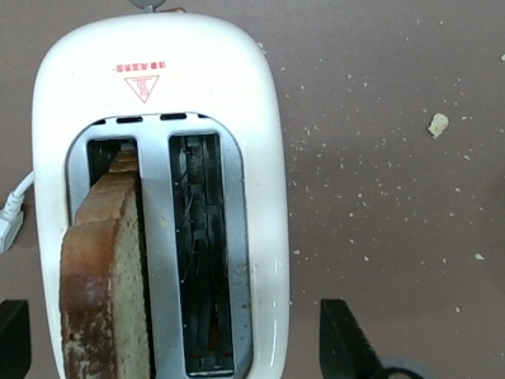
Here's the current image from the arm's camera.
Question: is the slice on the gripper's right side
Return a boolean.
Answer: false

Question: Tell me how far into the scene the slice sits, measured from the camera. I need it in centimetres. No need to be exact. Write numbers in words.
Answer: eighteen centimetres

